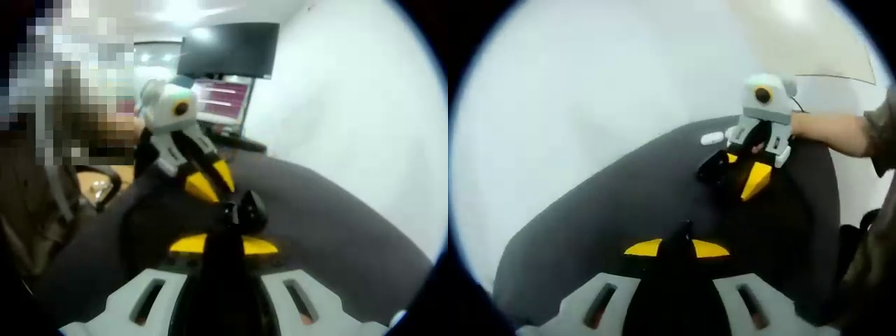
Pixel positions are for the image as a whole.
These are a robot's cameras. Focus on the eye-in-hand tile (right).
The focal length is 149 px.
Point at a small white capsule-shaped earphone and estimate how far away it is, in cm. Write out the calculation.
Pixel: (712, 138)
Opposite edges: (700, 141), (724, 135)
Size in pixels = sqrt((724 - 700)**2 + (141 - 135)**2) = 25 px
True size ~ 6.2 cm
Distance = focal length * true size / size in pixels = 149 * 6.2 / 25 = 37.0 cm
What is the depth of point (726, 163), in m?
0.167
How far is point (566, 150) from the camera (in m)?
0.477
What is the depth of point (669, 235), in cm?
14.1
